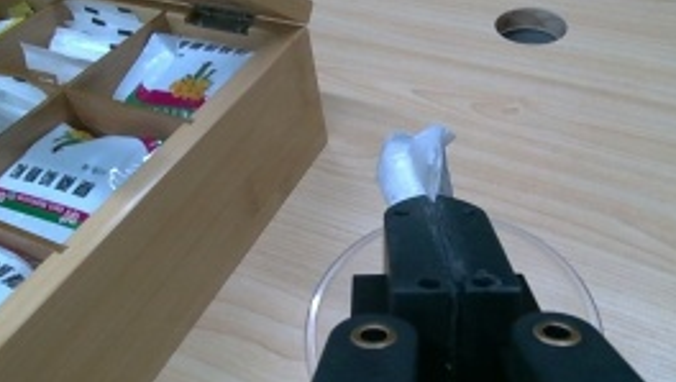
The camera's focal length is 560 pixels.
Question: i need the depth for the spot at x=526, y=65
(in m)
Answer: 0.356 m.

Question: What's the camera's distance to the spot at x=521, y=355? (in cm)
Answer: 6.7 cm.

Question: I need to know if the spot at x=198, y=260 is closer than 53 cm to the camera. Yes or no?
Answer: Yes.

